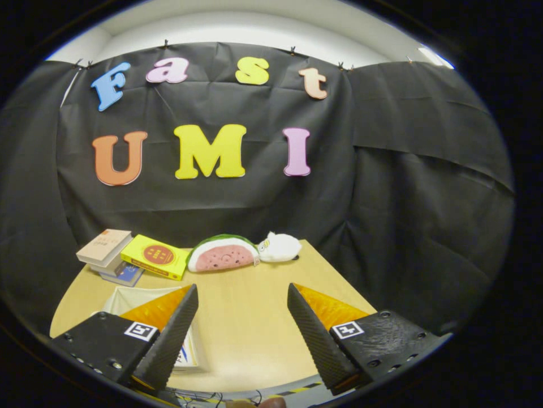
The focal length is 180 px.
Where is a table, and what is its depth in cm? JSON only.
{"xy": [242, 340], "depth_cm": 36.5}
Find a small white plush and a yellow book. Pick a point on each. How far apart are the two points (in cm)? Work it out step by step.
Small white plush: at (279, 247), depth: about 73.5 cm
Yellow book: at (154, 257), depth: about 62.6 cm
Difference in the image plane: about 49.9 cm
Depth difference = 73.5 - 62.6 = 10.9 cm
Distance = sqrt(difference in the image plane^2 + depth difference^2) = sqrt(49.9^2 + 10.9^2) = 51.1 cm
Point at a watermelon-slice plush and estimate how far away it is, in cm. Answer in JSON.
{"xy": [223, 254], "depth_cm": 68.3}
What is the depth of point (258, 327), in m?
0.416
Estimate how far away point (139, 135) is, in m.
0.754
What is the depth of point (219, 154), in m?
0.873
